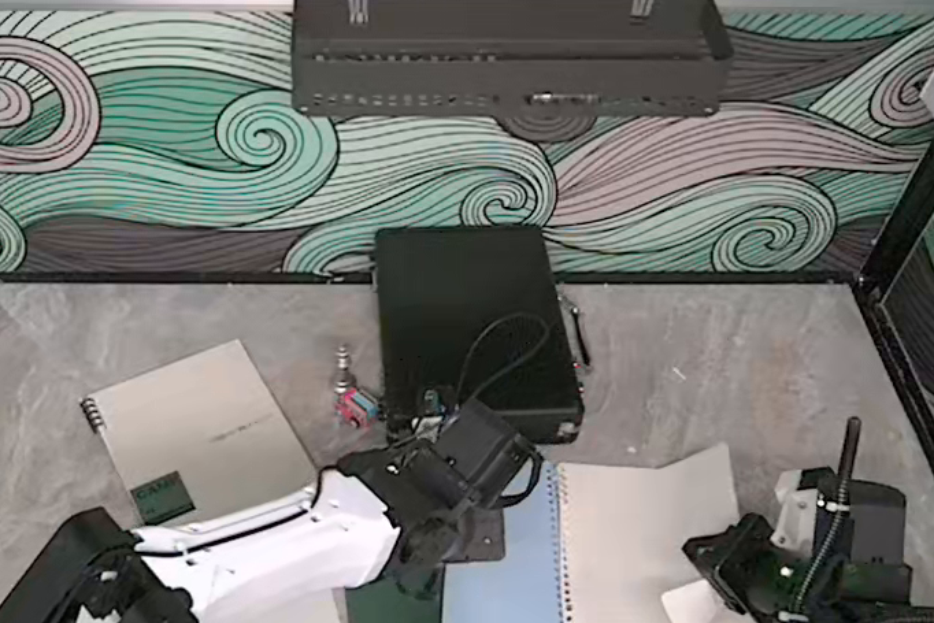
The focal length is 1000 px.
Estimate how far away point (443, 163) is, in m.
1.148
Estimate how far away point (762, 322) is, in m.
1.200
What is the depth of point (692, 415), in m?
1.104
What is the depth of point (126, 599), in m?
0.530
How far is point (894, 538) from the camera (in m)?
0.726
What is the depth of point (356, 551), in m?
0.613
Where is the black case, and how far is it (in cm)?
(447, 293), 116.6 cm
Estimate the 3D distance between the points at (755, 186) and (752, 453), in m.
0.326
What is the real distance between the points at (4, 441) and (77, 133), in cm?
35.4
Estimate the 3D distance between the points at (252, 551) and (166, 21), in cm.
67.0
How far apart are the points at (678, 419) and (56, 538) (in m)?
0.773
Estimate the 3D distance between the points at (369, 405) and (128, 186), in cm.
40.9
